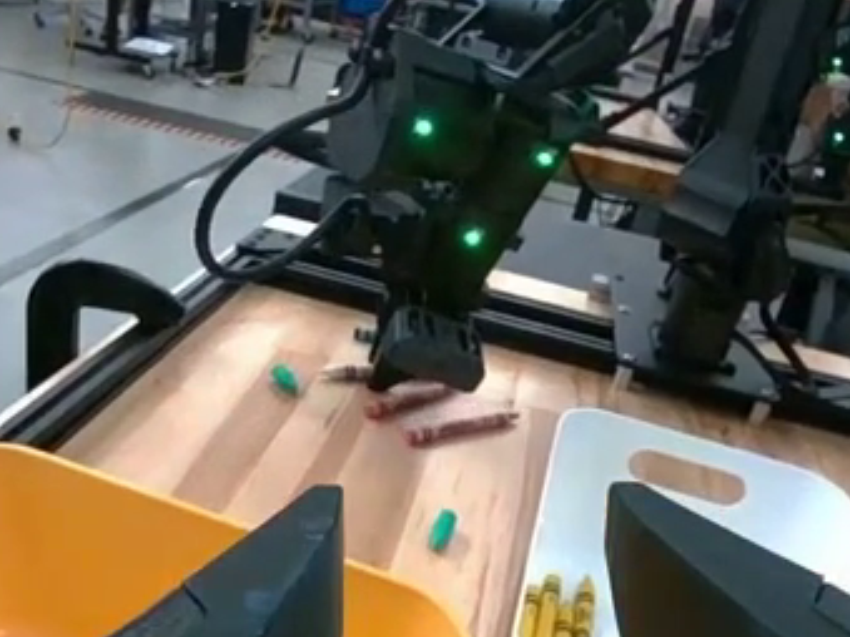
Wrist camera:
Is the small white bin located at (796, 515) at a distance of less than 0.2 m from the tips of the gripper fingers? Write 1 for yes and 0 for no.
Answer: 0
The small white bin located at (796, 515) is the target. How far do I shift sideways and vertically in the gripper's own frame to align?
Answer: Right by 0.175 m, down by 0.136 m.
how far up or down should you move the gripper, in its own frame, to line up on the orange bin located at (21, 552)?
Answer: Down by 0.103 m.
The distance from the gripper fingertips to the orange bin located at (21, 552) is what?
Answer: About 0.244 m.
